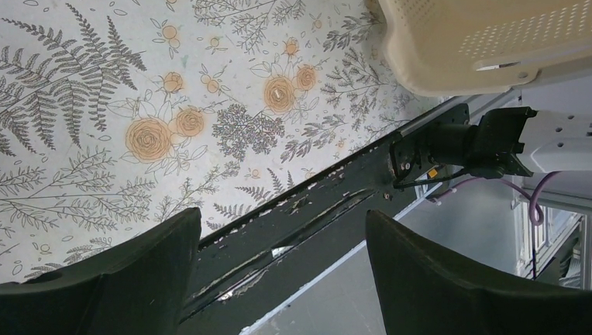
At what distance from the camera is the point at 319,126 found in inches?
16.20

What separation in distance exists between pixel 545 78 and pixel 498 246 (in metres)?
0.57

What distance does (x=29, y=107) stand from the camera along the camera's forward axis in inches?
9.72

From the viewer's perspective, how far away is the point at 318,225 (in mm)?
430

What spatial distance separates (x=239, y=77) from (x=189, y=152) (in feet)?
0.30

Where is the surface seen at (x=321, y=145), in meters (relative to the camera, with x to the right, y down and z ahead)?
(0.032, -0.028, 0.418)

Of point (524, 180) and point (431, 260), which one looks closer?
point (431, 260)

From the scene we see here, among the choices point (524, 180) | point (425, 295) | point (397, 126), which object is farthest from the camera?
point (524, 180)

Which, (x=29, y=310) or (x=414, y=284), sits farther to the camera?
(x=414, y=284)

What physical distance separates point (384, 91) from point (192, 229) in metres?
0.40

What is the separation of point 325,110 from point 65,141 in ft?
0.89

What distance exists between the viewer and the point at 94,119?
27.3 cm

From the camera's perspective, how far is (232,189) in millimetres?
355

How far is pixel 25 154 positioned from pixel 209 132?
150 mm

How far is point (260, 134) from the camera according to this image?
0.36m

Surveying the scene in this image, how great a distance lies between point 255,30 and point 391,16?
0.483ft

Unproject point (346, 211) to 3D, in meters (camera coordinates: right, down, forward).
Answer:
(0.068, 0.059, 0.453)

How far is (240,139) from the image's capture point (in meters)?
0.35

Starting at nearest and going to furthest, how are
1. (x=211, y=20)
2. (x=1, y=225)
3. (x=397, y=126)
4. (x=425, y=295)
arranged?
1. (x=425, y=295)
2. (x=1, y=225)
3. (x=211, y=20)
4. (x=397, y=126)

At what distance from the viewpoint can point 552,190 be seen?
0.73 m

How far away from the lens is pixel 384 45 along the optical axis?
367 mm

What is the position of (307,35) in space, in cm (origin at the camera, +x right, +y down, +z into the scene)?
(1.2, -15.1, 38.3)

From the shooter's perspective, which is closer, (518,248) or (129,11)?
(129,11)
